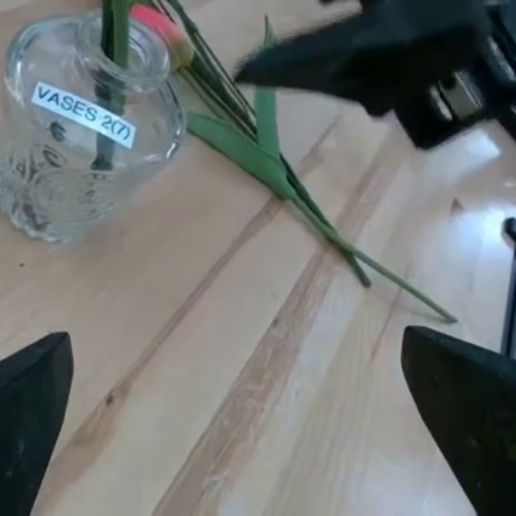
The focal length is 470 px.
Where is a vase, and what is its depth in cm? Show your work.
Location: (80, 136)
Opposite edges: (9, 120), (182, 135)
Size in pixels = sqrt((182 - 9)^2 + (135 - 120)^2) = 174 px
Physical size ≈ 6.2 cm
Distance from the camera = focal length * physical size / size in pixels = 470 * 6.2 / 174 = 16.7 cm
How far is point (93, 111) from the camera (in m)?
0.16
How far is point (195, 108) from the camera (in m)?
0.31
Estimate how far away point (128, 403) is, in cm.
20.8
